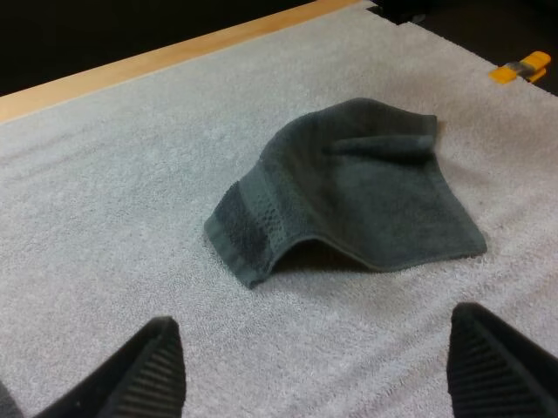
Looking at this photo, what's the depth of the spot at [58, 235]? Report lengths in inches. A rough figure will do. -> 19 inches
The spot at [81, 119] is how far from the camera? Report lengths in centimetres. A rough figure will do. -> 60 centimetres
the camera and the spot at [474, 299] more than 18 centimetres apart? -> yes
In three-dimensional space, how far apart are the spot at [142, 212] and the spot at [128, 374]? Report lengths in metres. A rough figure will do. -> 0.44 metres
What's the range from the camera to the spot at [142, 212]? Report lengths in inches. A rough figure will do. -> 20 inches
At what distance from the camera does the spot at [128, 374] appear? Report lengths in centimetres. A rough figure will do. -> 8 centimetres
